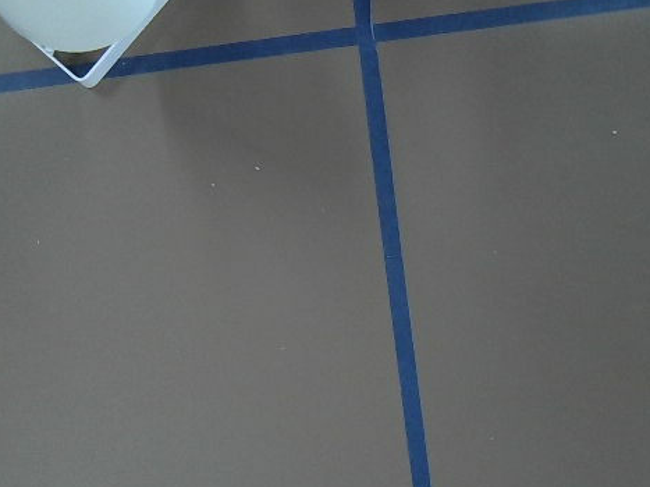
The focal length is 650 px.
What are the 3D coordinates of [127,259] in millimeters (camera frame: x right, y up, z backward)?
(-108, -9, -349)

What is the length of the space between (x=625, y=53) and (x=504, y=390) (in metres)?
0.191

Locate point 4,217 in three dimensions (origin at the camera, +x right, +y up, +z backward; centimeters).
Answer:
(-17.5, 1.4, -34.8)

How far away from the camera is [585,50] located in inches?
14.02

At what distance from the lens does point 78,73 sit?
345mm

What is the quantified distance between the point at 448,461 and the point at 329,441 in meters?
0.066

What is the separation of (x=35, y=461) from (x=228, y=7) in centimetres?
27.0

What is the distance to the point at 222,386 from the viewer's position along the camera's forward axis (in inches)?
13.76

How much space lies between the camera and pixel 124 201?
0.350 m

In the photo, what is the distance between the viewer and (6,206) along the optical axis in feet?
1.143

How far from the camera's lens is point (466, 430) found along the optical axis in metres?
0.352

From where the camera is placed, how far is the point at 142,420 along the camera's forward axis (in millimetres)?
348

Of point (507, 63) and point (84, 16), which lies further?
point (507, 63)

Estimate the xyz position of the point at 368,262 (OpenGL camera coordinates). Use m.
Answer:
(0.023, -0.010, -0.352)

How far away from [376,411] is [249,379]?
71mm

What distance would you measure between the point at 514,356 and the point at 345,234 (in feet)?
0.370

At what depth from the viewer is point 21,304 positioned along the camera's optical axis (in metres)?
0.348

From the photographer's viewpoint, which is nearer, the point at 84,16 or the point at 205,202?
the point at 84,16

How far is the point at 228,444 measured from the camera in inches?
13.74

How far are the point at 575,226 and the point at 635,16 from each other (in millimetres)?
116
